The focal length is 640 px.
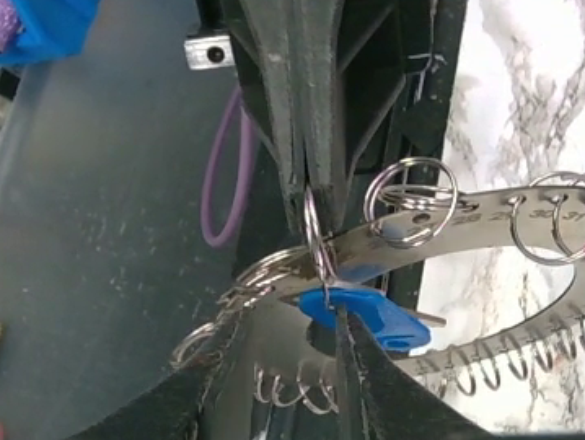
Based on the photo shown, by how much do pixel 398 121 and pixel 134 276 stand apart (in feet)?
0.85

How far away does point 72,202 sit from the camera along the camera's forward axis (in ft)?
2.09

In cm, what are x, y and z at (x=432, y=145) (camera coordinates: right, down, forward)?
(9.9, -5.2, 44.8)

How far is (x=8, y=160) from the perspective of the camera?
0.72 m

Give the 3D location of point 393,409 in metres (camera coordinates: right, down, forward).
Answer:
(0.014, 0.026, 0.087)

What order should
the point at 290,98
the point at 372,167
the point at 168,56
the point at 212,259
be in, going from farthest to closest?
the point at 168,56
the point at 212,259
the point at 372,167
the point at 290,98

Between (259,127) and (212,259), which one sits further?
(212,259)

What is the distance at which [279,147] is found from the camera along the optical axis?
144 mm

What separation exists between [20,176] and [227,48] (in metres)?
0.57

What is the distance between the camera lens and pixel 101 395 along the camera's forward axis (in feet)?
1.73

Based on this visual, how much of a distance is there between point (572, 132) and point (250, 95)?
27.3 centimetres

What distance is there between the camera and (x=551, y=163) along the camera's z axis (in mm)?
396

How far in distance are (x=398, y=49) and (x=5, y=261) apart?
580 millimetres

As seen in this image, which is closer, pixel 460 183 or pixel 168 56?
pixel 460 183

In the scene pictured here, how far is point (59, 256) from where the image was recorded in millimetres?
620

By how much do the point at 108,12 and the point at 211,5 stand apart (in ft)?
1.89

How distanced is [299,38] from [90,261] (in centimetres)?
49.1

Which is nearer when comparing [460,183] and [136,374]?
[460,183]

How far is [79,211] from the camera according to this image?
0.63 meters

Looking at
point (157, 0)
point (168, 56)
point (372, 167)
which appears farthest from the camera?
point (157, 0)

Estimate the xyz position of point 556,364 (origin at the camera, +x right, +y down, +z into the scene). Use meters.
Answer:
(0.149, 0.081, 0.351)

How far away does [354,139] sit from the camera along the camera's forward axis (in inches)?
6.71

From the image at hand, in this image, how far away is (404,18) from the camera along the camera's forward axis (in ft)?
0.63
